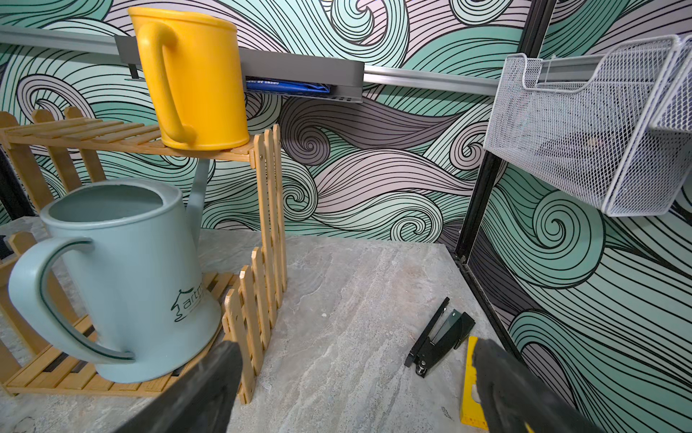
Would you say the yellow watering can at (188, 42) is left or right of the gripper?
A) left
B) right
A
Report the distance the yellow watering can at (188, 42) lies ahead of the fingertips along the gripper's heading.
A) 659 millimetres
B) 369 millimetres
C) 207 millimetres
C
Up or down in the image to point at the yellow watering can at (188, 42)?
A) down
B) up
B
